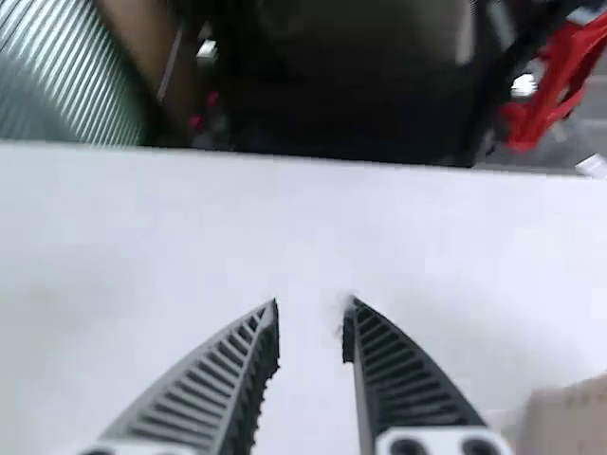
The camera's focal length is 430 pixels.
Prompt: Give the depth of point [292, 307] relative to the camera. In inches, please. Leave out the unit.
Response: 13.7

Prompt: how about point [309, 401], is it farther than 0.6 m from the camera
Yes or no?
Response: no

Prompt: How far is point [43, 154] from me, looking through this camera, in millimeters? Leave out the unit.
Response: 417

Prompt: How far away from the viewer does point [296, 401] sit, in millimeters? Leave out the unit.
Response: 311

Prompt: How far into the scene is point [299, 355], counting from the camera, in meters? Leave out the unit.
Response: 0.328

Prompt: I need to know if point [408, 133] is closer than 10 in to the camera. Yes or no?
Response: no

